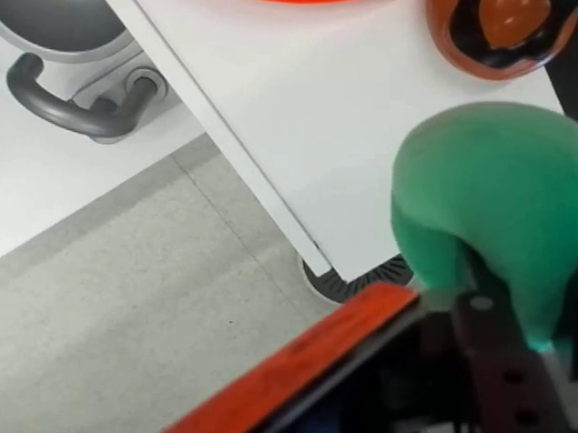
Question: 200 millimetres — is point x=425, y=114 closer than that to the camera? Write 1 for yes and 0 for no.
Answer: 0

Question: Depth-wise, point x=286, y=133 or point x=138, y=196: which comes first?
Answer: That's point x=286, y=133.

Question: Estimate the camera's range to point x=164, y=208. (Unit: mm) No need to be exact.
Answer: About 1202 millimetres.

Question: What's the z-distance of point x=567, y=308 from the camera? (Unit: mm) No need to be exact.
Answer: 134 millimetres or so.

Question: How far off is point x=532, y=85 from whoever took this picture? (Unit: mm) No need to be exact.
Answer: 283 millimetres from the camera.

Question: How far away does point x=289, y=156 sit from the point where this was shot? (Unit: mm) No need to be exact.
Answer: Approximately 301 millimetres.

